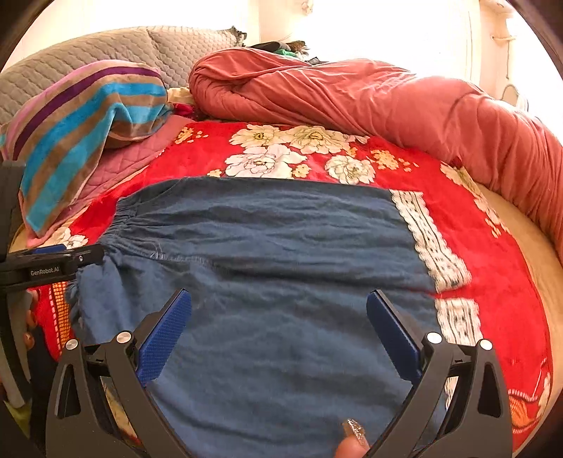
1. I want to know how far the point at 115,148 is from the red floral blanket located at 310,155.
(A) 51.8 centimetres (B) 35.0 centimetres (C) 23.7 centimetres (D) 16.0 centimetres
A
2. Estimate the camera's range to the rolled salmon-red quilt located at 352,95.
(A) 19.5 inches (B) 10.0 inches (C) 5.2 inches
A
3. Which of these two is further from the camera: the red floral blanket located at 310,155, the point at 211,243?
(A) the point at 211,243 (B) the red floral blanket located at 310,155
B
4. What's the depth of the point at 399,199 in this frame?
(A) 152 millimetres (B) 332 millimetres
B
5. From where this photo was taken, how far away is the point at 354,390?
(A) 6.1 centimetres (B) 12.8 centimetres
B
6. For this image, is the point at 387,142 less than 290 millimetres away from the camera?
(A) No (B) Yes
A
